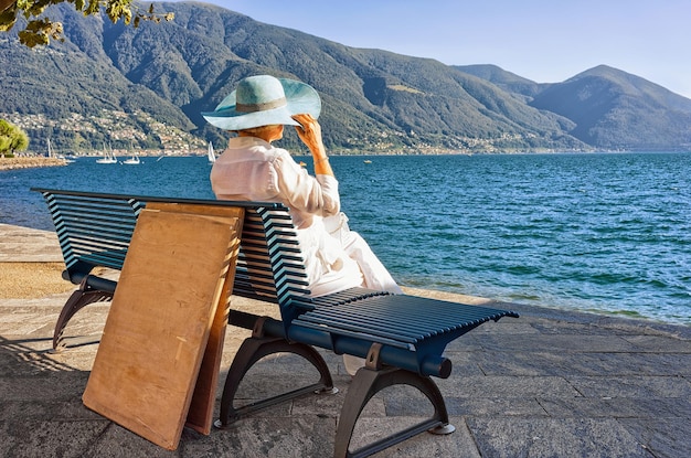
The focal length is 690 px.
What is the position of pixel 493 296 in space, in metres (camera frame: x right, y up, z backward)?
(3.01, -1.36, -13.91)

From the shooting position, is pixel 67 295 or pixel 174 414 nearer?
pixel 174 414

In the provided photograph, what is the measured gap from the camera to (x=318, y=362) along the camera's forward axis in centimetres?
369

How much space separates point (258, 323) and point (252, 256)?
37 cm

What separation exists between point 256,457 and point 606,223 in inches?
1263

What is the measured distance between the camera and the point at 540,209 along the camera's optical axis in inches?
1586

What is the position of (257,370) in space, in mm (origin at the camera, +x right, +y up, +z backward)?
(-541, -871, -4230)

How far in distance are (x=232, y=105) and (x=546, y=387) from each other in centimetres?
237

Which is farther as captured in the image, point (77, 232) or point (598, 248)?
point (598, 248)

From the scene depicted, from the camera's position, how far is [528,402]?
367 centimetres

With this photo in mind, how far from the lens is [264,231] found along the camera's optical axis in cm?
292

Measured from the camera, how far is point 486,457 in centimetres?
294

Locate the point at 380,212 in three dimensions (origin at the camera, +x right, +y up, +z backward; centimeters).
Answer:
(195, 93, -3859)

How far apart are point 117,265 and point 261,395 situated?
3.88 feet

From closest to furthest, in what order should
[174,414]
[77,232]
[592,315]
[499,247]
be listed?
[174,414], [77,232], [592,315], [499,247]

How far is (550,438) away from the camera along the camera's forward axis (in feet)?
10.3

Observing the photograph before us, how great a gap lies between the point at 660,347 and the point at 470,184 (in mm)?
61950

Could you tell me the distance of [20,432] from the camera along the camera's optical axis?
3.21 meters

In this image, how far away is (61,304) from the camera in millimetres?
6219

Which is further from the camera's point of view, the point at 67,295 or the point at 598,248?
the point at 598,248

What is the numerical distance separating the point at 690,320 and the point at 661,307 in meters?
1.73

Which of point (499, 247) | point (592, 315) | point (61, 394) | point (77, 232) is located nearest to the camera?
point (61, 394)

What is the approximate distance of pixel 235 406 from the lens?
355cm
